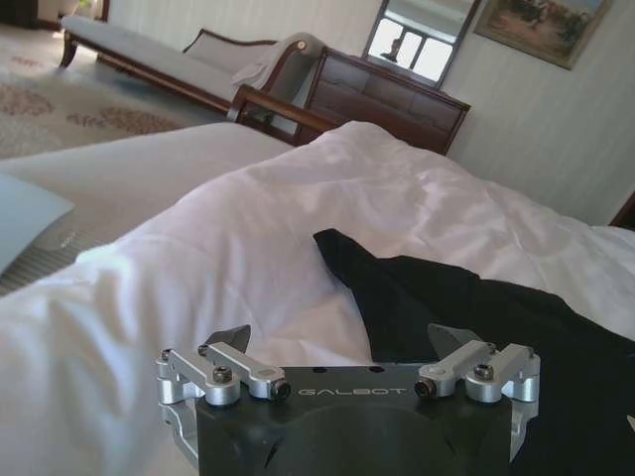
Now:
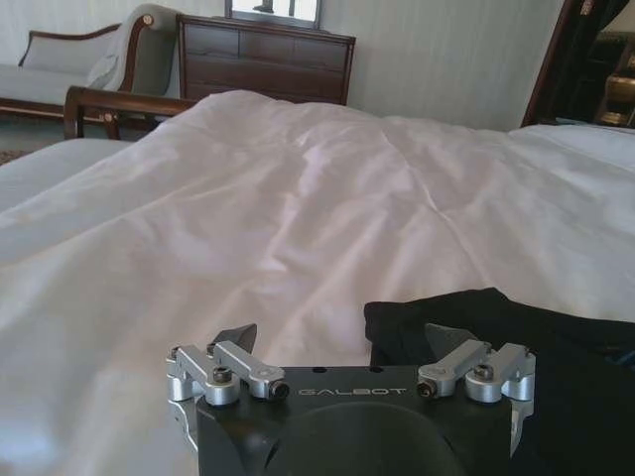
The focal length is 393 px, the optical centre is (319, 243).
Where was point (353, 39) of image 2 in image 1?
[468, 106]
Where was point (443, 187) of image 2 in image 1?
[528, 239]
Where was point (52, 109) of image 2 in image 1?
[200, 94]
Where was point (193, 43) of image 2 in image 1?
[329, 72]
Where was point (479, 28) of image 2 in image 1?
[590, 128]
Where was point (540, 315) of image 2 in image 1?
[582, 320]
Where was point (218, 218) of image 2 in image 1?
[381, 203]
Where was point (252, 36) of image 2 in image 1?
[380, 80]
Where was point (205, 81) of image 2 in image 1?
[328, 106]
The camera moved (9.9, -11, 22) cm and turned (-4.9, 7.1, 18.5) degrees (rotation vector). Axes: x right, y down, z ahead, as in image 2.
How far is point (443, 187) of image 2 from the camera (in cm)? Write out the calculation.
Match in image 1: (528, 239)
Lens distortion: small
Without the rotation = (528, 239) rotated by (4.9, -7.1, -18.5) degrees = (455, 151)
Parallax in y = 151 - 187 = -36 px
Pixels from centre = 151 - 243 = -92 px
Depth = (focal length × move down - pixels from centre × move ahead) / parallax = (393 × (-11) - (-92) × 22) / (-36) = (-4323 - (-2024)) / (-36) = -2299 / (-36) = 63.9 cm
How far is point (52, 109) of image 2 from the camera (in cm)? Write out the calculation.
Match in image 1: (200, 94)
Lens distortion: small
Without the rotation = (200, 94) rotated by (4.9, -7.1, -18.5) degrees = (89, 104)
Parallax in x = 89 - 52 = 37 px
Pixels from centre = 89 - 319 = -230 px
Depth = (focal length × move right - pixels from centre × move ahead) / parallax = (393 × 9.9 - (-230) × 22) / 37 = (3890.7 - (-5060)) / 37 = 8950.7 / 37 = 241.9 cm
